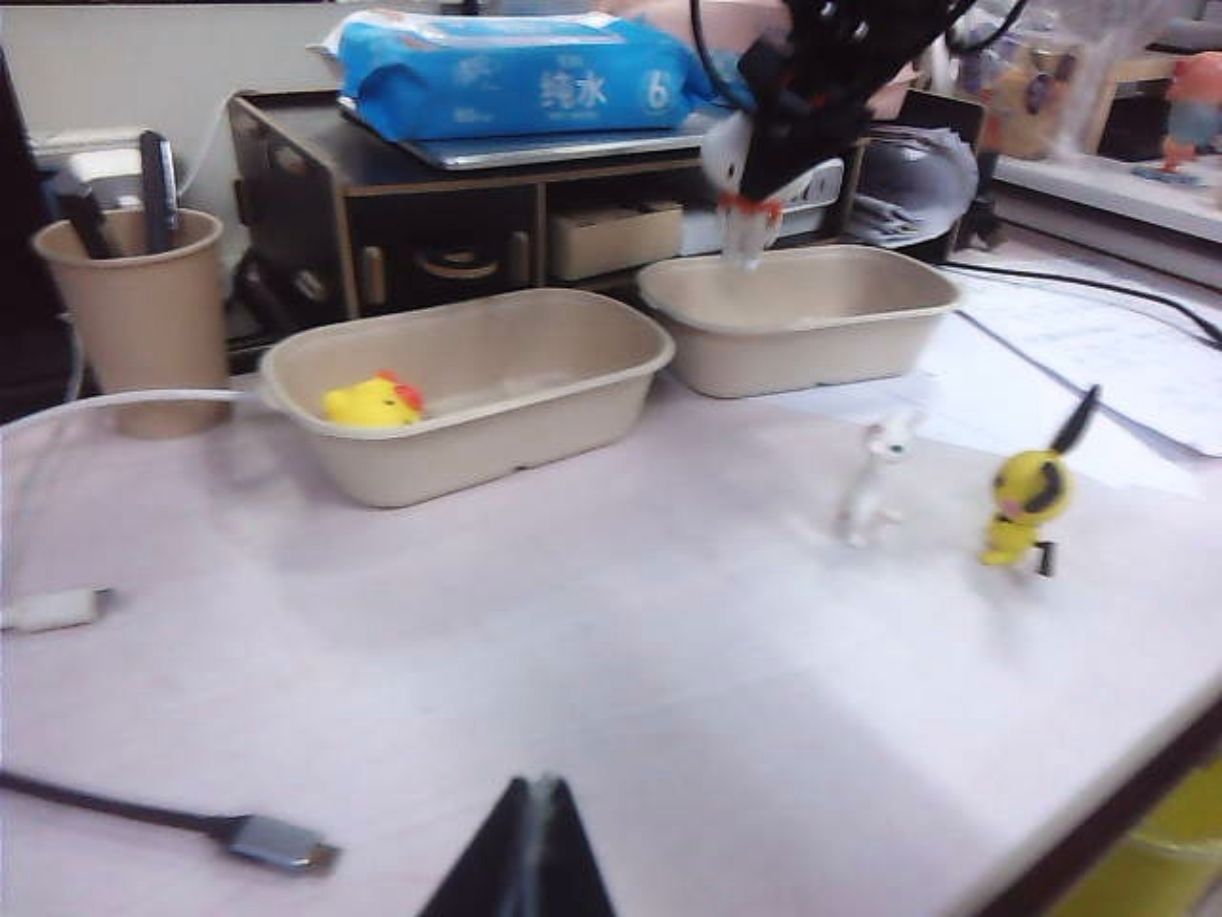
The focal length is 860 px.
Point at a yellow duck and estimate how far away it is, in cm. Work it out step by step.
Location: (375, 402)
Edges: (325, 399), (421, 399)
Size in the image = 421 - 325 = 96 px
True size ≈ 4.0 cm
Depth = focal length × true size / size in the image = 860 × 4.0 / 96 = 35.8 cm
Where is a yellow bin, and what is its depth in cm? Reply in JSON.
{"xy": [1159, 870], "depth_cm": 82.2}
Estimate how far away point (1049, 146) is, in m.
0.772
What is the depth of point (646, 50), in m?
0.485
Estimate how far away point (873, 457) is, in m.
0.354
